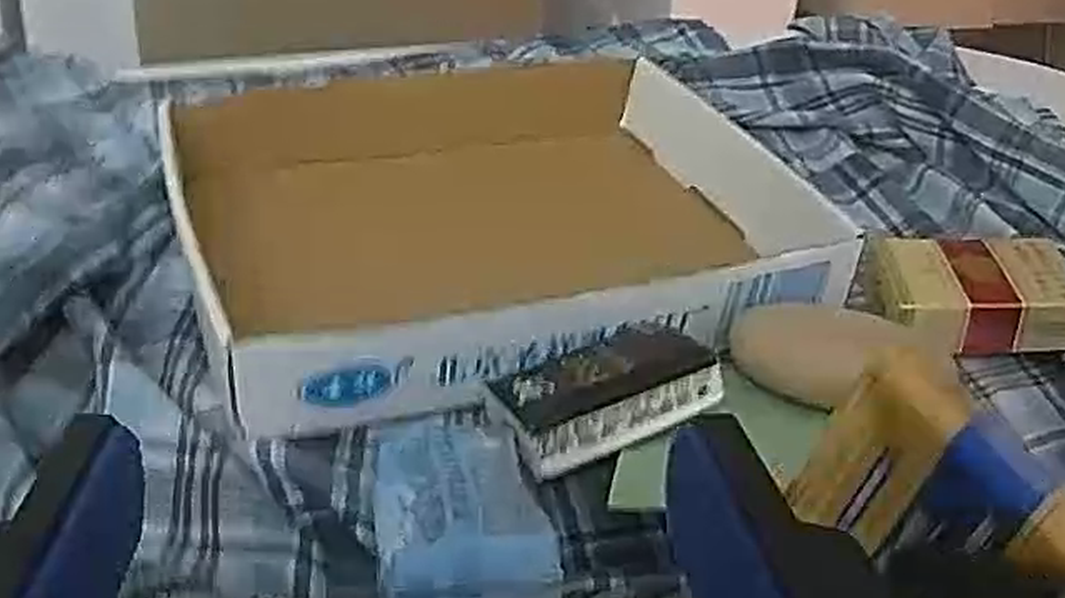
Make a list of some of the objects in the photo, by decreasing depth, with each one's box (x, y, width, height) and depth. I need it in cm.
white cardboard box: [158, 58, 704, 380], 41.7 cm
beige oval object: [730, 303, 212, 107], 30.2 cm
green card: [607, 363, 220, 150], 28.7 cm

